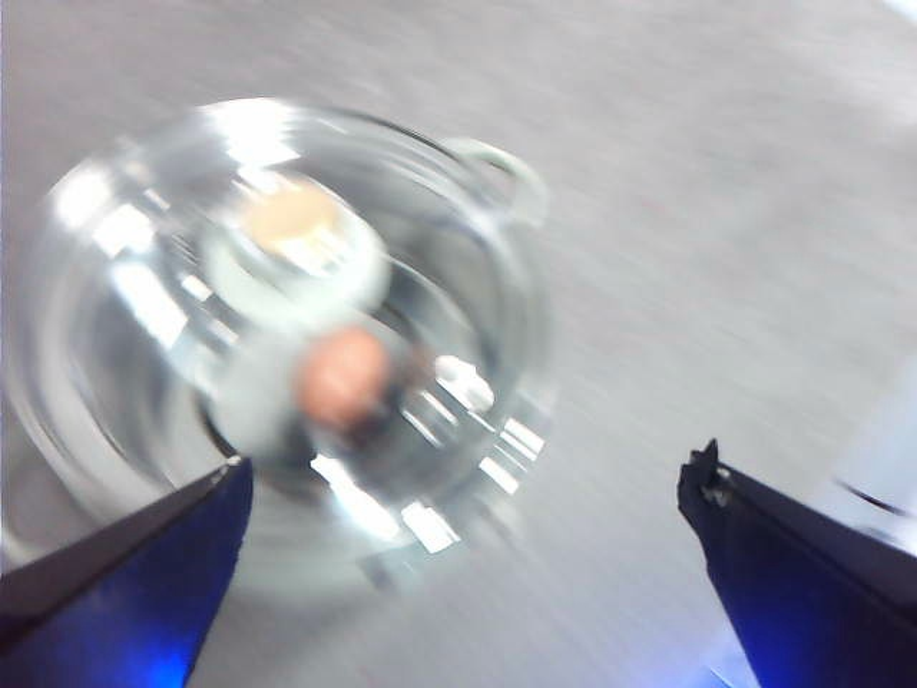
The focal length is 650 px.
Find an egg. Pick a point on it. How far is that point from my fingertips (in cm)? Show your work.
Where the fingertips would meet: pixel (468, 475), depth ≈ 13.3 cm
Egg: pixel (341, 376), depth ≈ 30.6 cm
Ahead = object depth − fingertip depth = 30.6 − 13.3 = 17.3 cm
Right of the fingertips ≈ -6.0 cm
Down from the fingertips ≈ -1.2 cm
Distance = √(ahead² + right² + down²) = √(17.3² + (-6.0)² + (-1.2)²) = 18.4 cm
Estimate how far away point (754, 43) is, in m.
0.673
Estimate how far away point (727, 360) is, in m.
0.494
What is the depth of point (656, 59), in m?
0.643
